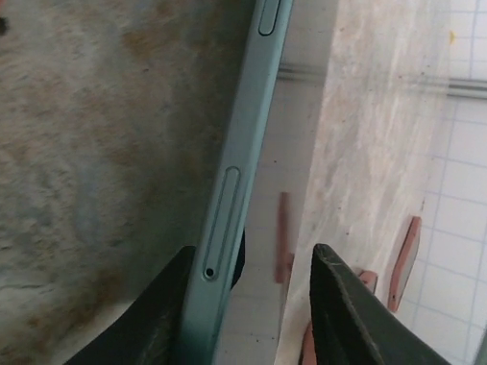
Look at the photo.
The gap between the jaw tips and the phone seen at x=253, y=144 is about 0.04 meters.
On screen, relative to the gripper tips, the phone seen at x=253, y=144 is higher.
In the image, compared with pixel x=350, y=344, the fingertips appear higher.
